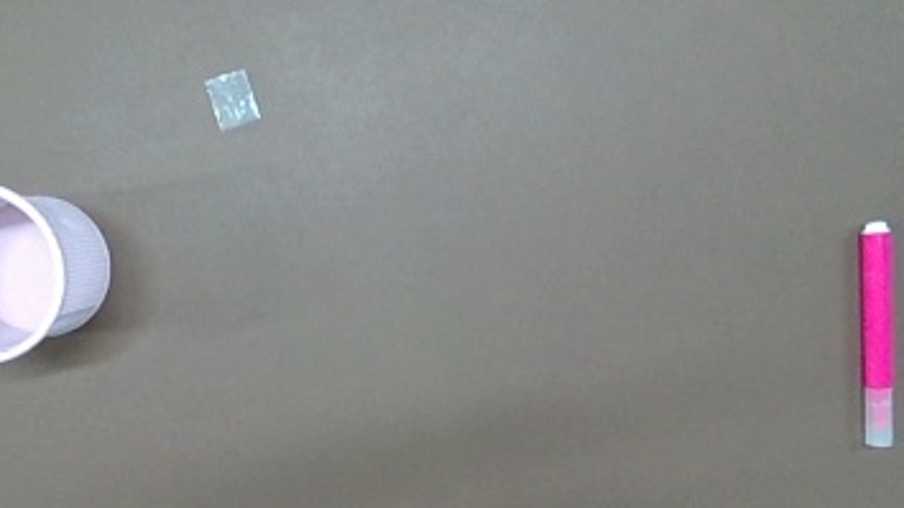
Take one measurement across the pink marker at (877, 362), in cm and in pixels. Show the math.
True size ~ 13.2 cm
Opposite edges: (877, 223), (877, 445)
Size in the image = 445 - 223 = 222 px
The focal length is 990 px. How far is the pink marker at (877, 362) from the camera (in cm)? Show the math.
Distance = focal length * true size / size in the image = 990 * 13.2 / 222 = 58.9 cm
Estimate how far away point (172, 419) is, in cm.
59.3
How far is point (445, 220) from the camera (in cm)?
57.2
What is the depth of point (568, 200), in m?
0.569
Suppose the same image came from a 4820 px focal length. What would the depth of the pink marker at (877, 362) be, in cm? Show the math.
Distance = focal length * true size / size in the image = 4820 * 13.2 / 222 = 286.6 cm
